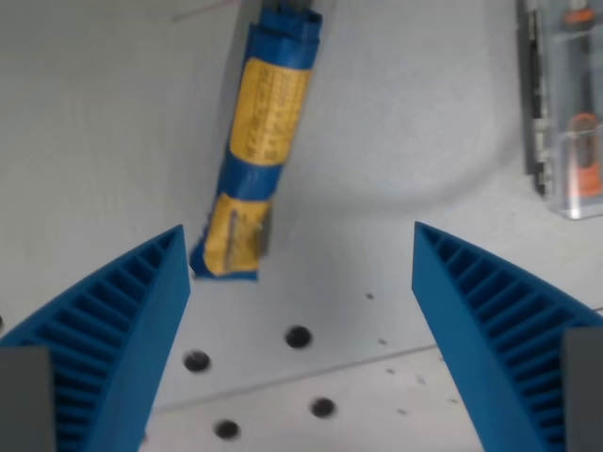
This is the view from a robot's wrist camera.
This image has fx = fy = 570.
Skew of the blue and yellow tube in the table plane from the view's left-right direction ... 76 degrees
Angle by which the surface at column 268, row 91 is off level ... 17 degrees
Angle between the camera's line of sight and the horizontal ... 65 degrees
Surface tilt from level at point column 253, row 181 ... 6 degrees
